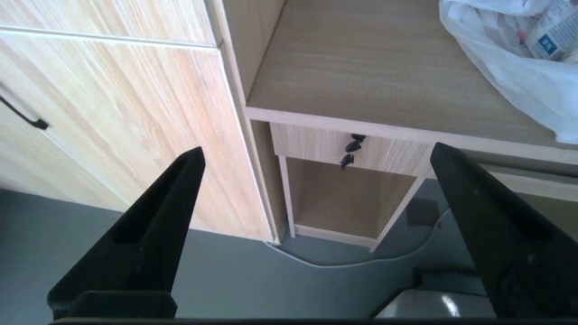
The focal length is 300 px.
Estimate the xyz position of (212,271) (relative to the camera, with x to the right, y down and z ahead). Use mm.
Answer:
(-257, 346, 976)

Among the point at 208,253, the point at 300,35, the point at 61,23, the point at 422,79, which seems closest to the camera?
the point at 61,23

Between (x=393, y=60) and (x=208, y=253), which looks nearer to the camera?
(x=393, y=60)

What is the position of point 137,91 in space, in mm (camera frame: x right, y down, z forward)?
(-219, -109, 420)

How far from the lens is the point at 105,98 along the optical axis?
0.45 m

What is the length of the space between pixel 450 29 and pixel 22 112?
2.456 feet

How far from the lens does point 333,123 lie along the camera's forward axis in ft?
1.36

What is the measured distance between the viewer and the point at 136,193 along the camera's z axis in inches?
30.97

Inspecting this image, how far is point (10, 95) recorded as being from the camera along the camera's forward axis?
488mm

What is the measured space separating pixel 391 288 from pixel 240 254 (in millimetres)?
501

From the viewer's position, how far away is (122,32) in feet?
1.10

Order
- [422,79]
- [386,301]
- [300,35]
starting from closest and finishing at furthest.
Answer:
[422,79]
[300,35]
[386,301]

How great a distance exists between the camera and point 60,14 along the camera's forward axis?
331 mm

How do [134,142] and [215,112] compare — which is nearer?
[215,112]

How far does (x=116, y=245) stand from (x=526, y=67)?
0.46m

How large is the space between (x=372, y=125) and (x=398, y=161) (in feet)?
0.37

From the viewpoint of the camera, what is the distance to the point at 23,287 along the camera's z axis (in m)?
0.97

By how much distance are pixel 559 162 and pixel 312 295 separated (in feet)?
2.36

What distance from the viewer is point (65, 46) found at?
370 millimetres

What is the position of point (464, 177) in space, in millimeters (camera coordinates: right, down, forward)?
(62, 4, 104)

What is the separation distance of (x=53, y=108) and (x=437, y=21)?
0.68m

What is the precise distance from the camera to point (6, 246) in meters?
1.04

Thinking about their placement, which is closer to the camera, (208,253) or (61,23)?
(61,23)
